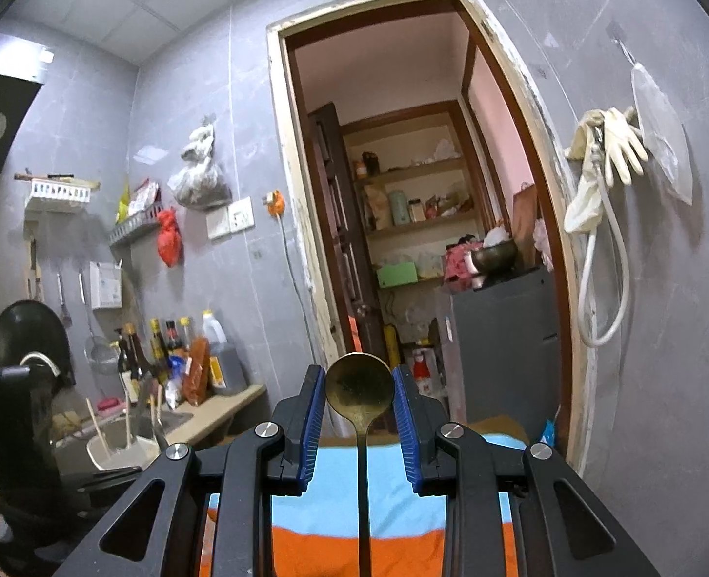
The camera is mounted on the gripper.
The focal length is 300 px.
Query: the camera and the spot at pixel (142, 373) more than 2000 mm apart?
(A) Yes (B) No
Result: (B) No
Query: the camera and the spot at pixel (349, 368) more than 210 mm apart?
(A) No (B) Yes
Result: (A) No
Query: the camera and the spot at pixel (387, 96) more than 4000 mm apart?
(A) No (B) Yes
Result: (A) No
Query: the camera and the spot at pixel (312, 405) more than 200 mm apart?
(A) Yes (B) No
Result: (B) No
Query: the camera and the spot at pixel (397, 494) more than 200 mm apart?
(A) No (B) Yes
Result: (B) Yes
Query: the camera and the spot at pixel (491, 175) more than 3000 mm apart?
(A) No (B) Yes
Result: (A) No
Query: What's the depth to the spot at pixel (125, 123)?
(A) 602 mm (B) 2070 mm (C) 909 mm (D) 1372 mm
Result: (C) 909 mm
